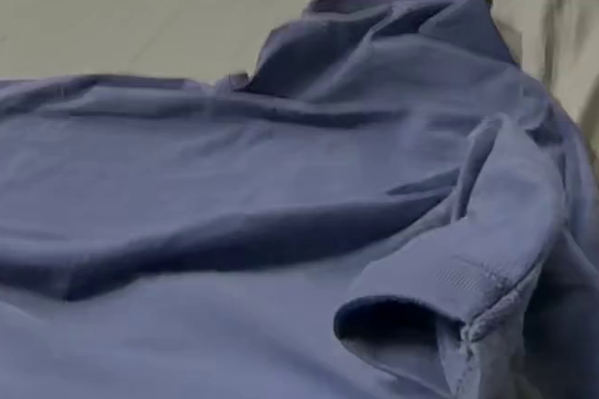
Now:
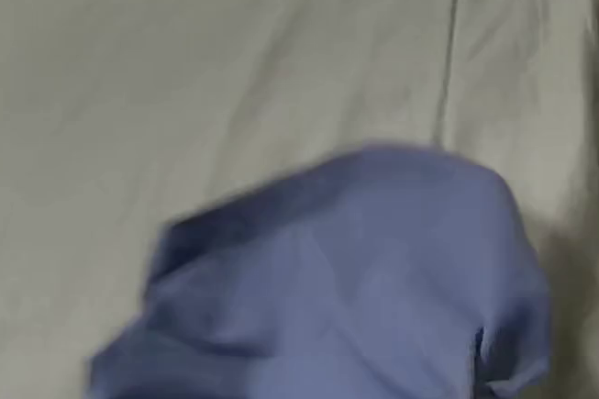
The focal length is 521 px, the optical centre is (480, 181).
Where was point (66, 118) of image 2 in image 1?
[185, 5]
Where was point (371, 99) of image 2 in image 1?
hidden
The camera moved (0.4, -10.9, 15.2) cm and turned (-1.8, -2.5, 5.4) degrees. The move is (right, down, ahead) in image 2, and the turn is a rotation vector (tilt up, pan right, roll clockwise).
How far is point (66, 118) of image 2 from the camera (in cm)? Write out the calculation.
In image 1: (185, 5)
Lens distortion: too large to triangulate
Estimated depth ≈ 27.3 cm
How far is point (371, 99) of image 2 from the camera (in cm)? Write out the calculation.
In image 1: hidden, so can't triangulate
Estimated depth ≈ 27.0 cm
